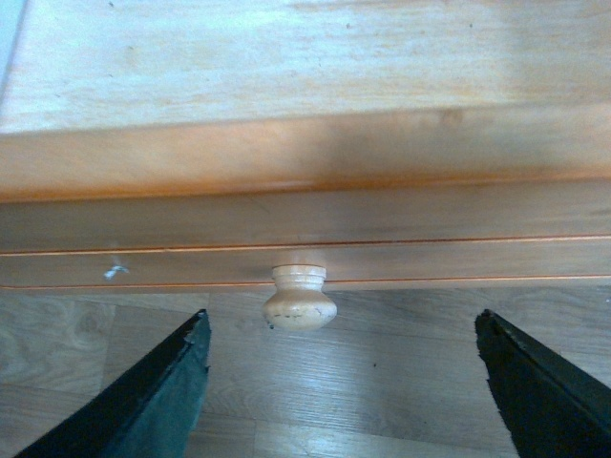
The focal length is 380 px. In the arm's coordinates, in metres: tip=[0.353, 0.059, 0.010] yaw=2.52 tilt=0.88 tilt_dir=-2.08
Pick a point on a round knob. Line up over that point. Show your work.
Round knob: pixel (298, 299)
Spot straight below the gripper: (339, 327)
Offset right in the image ≈ -0.012 m
Offset up in the image ≈ 0.008 m
Image right, in the arm's axes = (cos(yaw), sin(yaw)) = (cos(2.52), sin(2.52)) = (-0.813, 0.582)
Image up, in the arm's axes = (-sin(yaw), cos(yaw)) = (-0.582, -0.813)
Move = offset right · image right + offset up · image up = -0.012 · (-0.813, 0.582) + 0.008 · (-0.582, -0.813) = (0.005, -0.013) m
Target = tip + move = (0.353, 0.059) + (0.005, -0.013) = (0.358, 0.046) m
Length of the move = √(0.005² + (-0.013)²) = 0.014 m
Lined up before moving (within 0.02 m)? 0.014 < 0.02, so yes
